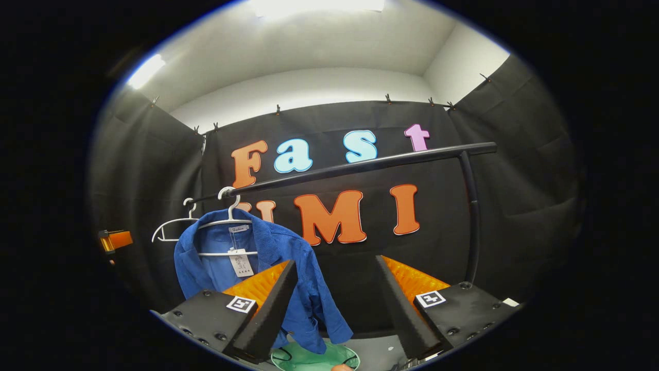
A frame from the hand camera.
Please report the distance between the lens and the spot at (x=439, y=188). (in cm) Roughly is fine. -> Approx. 87 cm
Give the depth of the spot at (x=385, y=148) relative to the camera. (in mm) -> Approx. 969 mm
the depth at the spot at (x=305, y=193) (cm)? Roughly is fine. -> Approx. 91 cm
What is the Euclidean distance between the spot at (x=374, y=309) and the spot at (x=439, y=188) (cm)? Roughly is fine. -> Approx. 97 cm
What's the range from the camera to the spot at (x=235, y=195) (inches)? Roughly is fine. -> Approx. 14 in
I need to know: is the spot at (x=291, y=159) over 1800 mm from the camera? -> No
